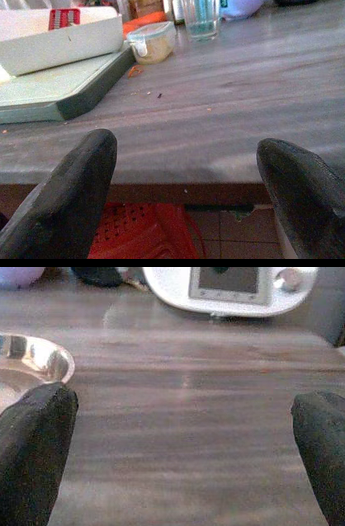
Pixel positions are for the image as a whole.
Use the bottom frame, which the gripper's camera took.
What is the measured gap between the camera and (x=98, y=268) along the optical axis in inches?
26.00

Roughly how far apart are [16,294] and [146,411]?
1.394 ft

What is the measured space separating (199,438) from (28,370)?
158 millimetres

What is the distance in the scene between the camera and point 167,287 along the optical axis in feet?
1.662

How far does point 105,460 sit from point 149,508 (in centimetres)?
4.7

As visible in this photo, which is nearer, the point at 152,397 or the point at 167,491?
the point at 167,491

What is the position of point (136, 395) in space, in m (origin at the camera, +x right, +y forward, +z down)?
(-0.031, 0.289, -0.001)

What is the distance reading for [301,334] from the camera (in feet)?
1.658

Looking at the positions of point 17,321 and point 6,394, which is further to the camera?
point 17,321

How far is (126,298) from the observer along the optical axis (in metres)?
0.597

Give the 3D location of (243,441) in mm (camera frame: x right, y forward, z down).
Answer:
(51, 246, 32)

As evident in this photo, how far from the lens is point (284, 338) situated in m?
0.476

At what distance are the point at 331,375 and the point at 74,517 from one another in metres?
0.316

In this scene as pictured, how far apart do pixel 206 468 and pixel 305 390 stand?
6.64 inches

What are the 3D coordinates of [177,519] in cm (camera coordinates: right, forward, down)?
(0.3, 18.0, 6.5)

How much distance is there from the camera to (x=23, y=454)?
6.5cm

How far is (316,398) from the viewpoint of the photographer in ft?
0.310

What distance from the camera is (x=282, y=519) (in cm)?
18.8

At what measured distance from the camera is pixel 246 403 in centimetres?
29.7

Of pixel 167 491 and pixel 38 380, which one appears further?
pixel 38 380

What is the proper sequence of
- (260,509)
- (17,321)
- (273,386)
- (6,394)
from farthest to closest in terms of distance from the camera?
(17,321) → (273,386) → (6,394) → (260,509)

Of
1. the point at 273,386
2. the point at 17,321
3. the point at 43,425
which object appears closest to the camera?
the point at 43,425

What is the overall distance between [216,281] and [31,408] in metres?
0.481
